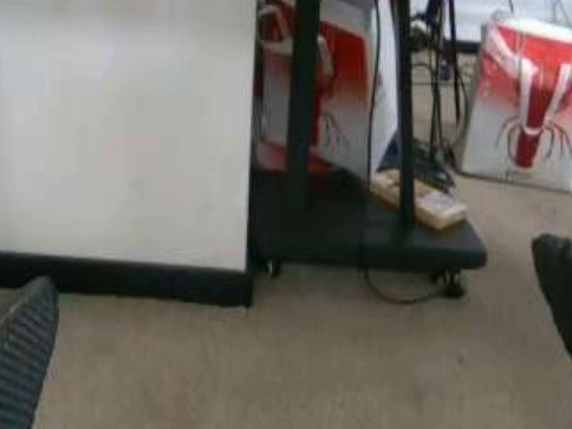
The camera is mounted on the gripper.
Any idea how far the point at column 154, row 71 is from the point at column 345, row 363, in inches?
16.7 in
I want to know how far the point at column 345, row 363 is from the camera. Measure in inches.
33.6 in
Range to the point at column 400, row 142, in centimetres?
100.9 cm
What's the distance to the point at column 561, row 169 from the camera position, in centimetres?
147.8 cm
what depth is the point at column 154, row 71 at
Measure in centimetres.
82.4 cm
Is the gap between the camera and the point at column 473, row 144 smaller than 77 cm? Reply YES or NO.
NO
